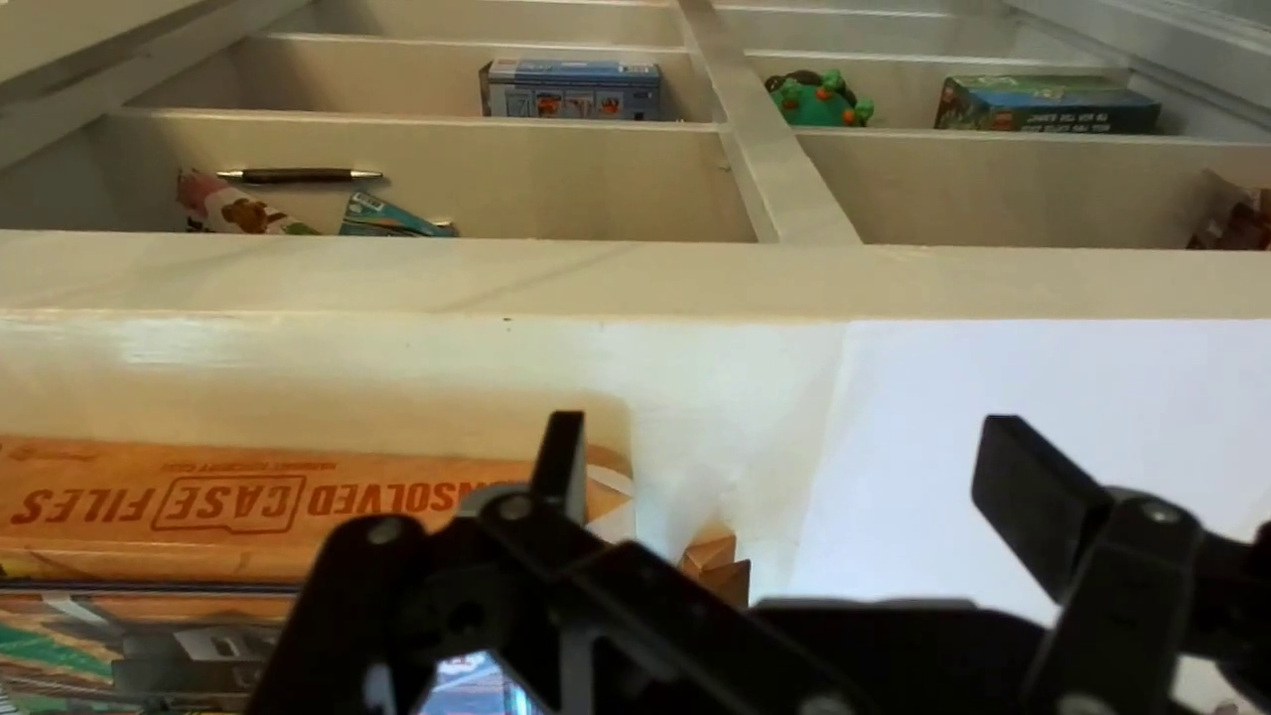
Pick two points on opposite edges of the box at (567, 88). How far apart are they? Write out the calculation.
Real span ≈ 19.9 cm
Opposite edges: (480, 86), (660, 91)
Span in pixels = √((660 - 480)² + (91 - 86)²) = 180 px
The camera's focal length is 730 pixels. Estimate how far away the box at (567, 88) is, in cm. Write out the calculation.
Depth = focal length × real span / span in pixels = 730 × 19.9 / 180 = 80.7 cm
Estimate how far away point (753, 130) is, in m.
0.55
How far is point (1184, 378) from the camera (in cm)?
30.0
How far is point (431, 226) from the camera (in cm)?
65.3
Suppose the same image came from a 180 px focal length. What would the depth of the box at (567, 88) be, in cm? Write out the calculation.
Depth = focal length × real span / span in pixels = 180 × 19.9 / 180 = 19.9 cm
